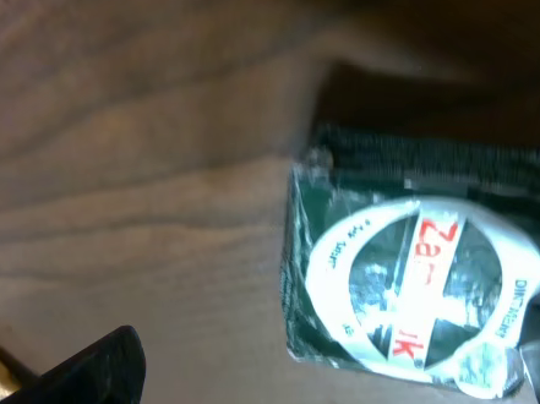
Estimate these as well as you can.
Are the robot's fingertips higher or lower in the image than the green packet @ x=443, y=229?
lower
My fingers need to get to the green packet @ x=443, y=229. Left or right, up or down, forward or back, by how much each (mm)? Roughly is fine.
26 mm to the right, 31 mm up, 4 mm forward
